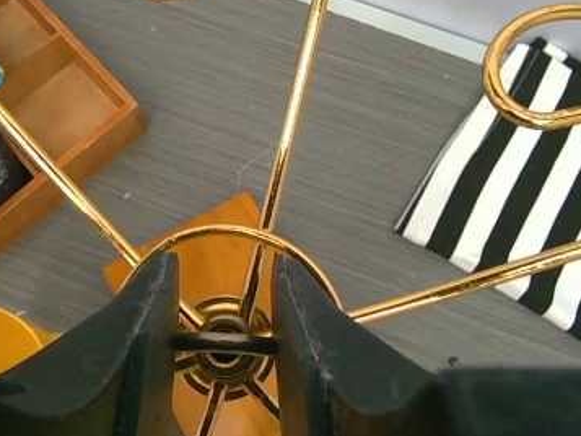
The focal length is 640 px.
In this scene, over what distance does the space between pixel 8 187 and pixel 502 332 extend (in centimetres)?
36.2

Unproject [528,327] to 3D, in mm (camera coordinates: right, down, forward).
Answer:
(170, 79, 478)

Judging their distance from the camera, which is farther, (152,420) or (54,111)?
(54,111)

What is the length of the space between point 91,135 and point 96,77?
0.05 meters

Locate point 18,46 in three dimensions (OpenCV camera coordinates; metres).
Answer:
(-0.222, -0.140, 0.498)

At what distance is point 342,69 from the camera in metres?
0.52

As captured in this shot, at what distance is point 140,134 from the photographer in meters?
0.49

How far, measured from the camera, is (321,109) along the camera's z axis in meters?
0.51

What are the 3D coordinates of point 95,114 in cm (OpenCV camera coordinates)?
(-15.4, -8.1, 49.0)

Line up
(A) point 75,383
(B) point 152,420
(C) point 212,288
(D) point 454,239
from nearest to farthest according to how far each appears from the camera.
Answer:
(A) point 75,383
(B) point 152,420
(C) point 212,288
(D) point 454,239

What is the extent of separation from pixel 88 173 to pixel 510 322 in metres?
0.33

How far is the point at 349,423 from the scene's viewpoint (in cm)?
5.4

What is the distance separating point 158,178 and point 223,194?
2.05 inches

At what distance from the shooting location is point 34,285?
46.1cm

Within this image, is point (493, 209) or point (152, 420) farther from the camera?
point (493, 209)

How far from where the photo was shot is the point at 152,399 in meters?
0.10

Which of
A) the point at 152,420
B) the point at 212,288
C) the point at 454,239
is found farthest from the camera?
the point at 454,239

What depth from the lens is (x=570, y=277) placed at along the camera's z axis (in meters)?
0.48

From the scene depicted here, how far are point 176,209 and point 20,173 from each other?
117 mm

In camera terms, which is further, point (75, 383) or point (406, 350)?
point (406, 350)

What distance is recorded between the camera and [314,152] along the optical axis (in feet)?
1.64

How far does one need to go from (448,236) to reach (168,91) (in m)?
0.24

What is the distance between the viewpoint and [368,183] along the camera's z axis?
497 millimetres
